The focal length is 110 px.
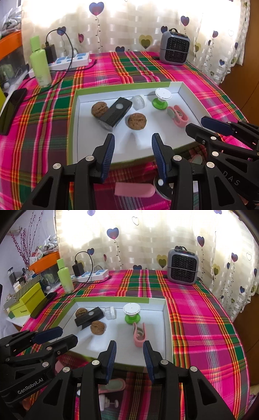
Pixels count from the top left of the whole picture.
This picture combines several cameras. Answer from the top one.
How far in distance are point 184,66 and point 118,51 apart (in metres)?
0.293

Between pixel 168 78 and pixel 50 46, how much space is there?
0.412m

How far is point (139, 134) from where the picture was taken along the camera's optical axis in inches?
7.20

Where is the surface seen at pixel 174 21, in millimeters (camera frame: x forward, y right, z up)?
(436, 226, 438)

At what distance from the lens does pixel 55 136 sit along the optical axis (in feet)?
0.541

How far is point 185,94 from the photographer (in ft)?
0.795

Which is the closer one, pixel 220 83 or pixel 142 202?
pixel 142 202

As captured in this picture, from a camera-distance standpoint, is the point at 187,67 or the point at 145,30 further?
the point at 145,30

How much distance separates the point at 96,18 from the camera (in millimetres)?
354

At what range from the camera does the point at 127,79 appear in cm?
29.0

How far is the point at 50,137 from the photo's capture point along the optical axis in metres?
0.162

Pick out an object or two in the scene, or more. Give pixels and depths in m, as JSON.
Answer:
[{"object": "walnut", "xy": [137, 120], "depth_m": 0.176}, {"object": "white tray", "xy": [190, 96], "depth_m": 0.227}]

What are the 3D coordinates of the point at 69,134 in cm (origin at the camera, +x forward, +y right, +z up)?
(13.4, -8.1, -3.9)

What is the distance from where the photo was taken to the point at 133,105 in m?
0.215

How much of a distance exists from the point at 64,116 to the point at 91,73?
0.167m

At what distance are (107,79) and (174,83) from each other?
16.6 cm

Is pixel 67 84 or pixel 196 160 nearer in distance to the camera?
pixel 196 160

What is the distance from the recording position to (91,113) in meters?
0.206
